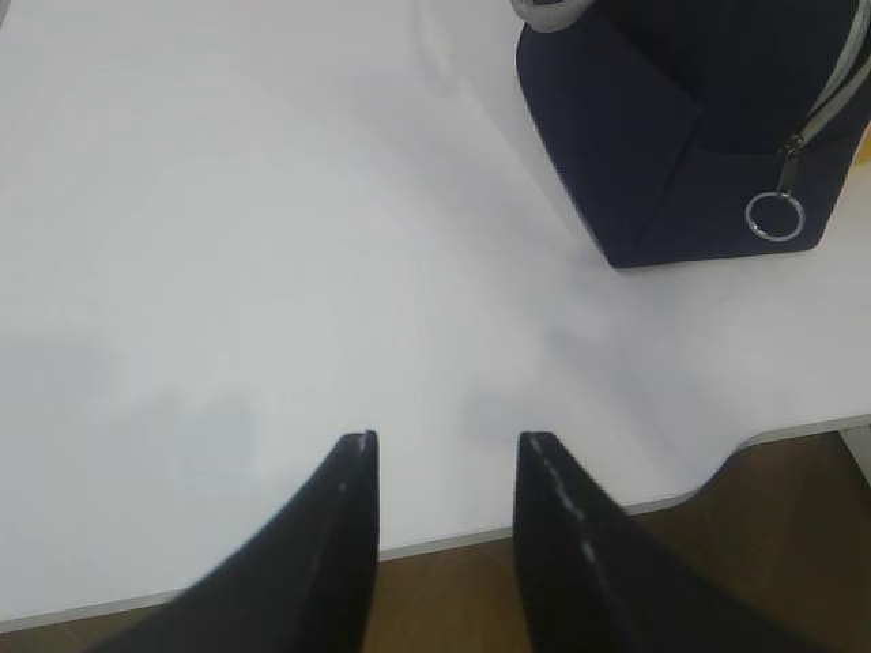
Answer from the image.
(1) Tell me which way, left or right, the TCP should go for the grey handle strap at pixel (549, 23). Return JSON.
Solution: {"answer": "right"}
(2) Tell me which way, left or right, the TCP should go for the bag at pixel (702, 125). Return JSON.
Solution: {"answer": "right"}
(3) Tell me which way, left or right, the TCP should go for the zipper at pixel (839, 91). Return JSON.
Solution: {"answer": "right"}
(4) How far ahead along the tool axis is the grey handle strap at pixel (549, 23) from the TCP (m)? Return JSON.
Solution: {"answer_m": 0.227}
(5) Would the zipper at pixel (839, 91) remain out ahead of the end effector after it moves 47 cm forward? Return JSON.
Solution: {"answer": false}
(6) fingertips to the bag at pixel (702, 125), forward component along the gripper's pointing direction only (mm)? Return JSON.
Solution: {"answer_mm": 189}
